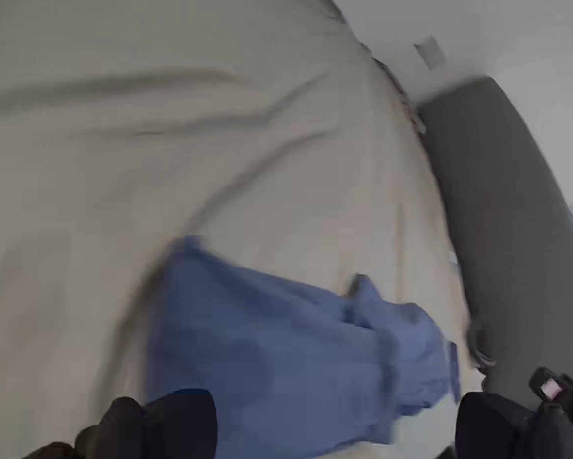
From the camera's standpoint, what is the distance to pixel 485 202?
0.920 meters

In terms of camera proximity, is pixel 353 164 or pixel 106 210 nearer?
pixel 106 210

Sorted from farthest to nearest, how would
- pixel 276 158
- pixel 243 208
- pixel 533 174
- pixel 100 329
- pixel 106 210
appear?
pixel 533 174 > pixel 276 158 > pixel 243 208 > pixel 106 210 > pixel 100 329

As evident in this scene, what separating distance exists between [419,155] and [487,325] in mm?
723

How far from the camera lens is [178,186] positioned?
0.688ft

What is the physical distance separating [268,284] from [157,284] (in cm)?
8.6

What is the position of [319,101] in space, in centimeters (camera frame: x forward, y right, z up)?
(46.4, 5.1, 22.5)

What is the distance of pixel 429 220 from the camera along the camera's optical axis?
804mm

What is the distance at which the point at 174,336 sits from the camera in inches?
6.24

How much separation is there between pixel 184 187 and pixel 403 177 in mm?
659

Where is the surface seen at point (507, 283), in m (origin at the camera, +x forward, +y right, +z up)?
(0.751, 0.755, -0.167)

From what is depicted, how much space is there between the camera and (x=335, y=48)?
2.243 feet

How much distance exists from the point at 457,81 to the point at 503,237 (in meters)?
0.886

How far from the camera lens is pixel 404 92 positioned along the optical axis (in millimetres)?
1279

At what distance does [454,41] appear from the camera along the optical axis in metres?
0.976

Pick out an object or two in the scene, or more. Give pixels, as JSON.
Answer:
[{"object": "shirt", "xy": [273, 364]}]

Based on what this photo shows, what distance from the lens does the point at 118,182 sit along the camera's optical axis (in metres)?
0.174

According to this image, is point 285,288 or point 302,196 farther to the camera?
point 302,196
